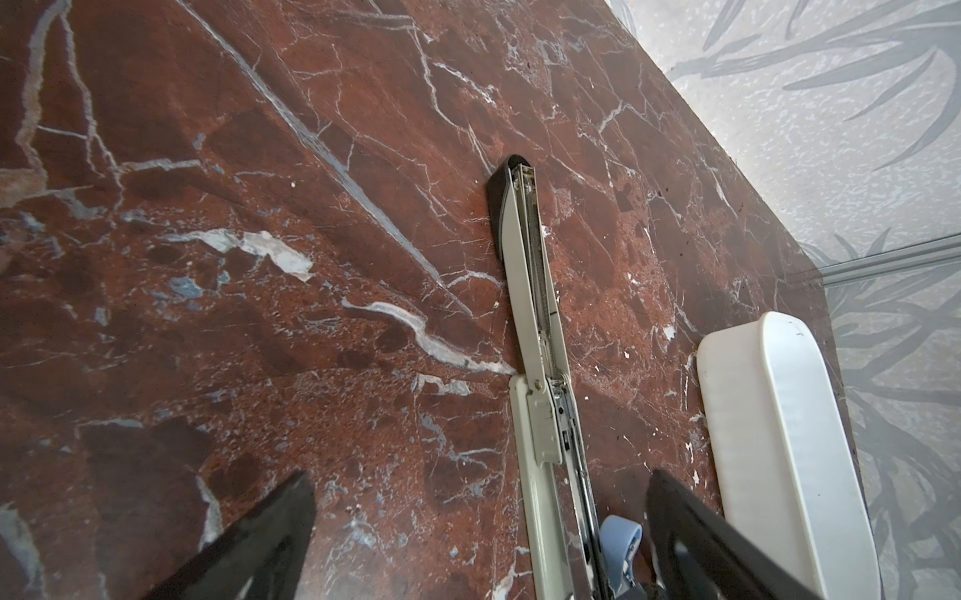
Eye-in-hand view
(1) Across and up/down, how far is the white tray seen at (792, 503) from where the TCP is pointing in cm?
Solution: right by 23.7 centimetres, down by 15.3 centimetres
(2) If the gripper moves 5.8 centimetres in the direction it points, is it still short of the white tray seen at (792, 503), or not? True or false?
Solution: true
